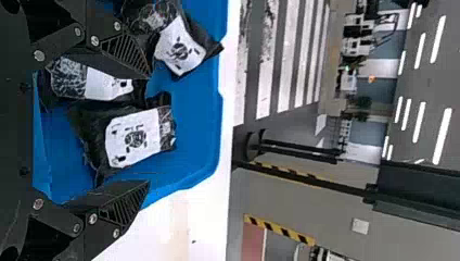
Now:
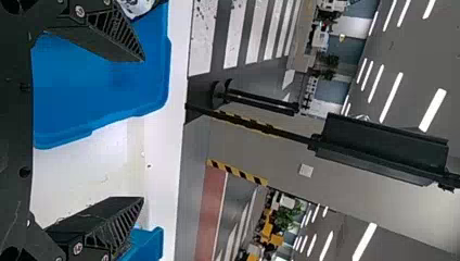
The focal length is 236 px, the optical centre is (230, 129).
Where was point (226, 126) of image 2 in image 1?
[263, 178]
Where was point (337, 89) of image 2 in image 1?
[374, 130]
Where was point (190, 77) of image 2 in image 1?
hidden
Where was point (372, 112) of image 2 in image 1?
[422, 152]
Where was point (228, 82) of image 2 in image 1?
[261, 132]
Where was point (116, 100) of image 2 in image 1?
[161, 171]
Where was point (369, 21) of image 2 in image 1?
[396, 61]
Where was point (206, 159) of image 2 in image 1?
[243, 215]
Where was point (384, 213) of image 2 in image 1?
out of view
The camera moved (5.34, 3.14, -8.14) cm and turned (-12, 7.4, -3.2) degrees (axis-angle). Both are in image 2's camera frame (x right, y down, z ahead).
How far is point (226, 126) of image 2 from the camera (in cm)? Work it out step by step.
Same point in image 1: (263, 178)
Lens distortion: small
Without the rotation = (263, 178) rotated by (12, -7.4, 3.2) degrees = (231, 128)
Disparity in x = 231 − 226 = 5 px, too small to triangulate
Depth by eye ≈ 269.1 cm
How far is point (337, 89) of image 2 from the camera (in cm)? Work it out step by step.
Same point in image 1: (374, 130)
Lens distortion: small
Without the rotation = (374, 130) rotated by (12, -7.4, 3.2) degrees = (338, 88)
Disparity in x = 338 − 337 = 1 px, too small to triangulate
Depth by eye ≈ 1271.3 cm
